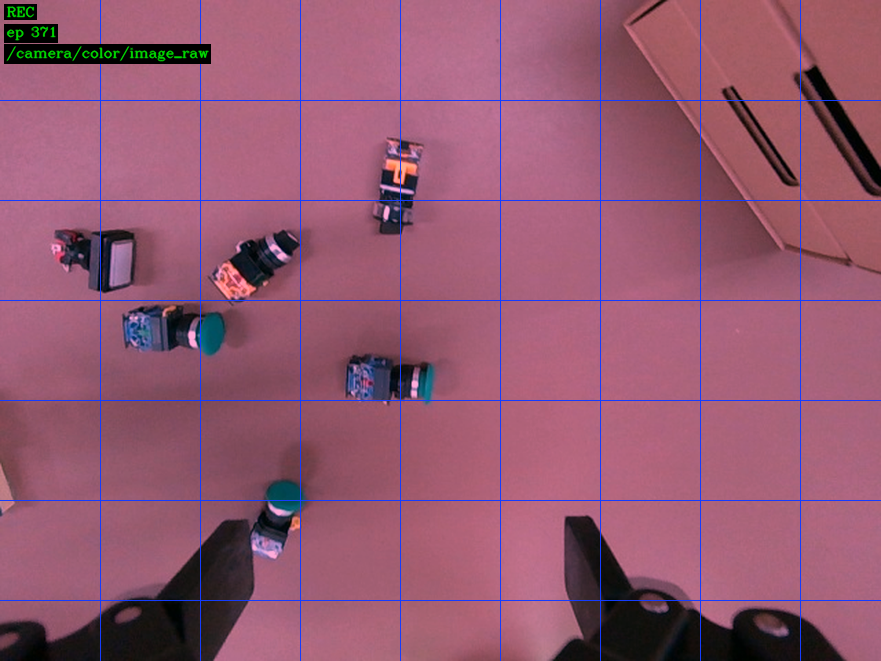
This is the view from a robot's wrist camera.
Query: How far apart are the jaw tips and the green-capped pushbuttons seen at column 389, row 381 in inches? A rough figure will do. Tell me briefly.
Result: approx 13 inches
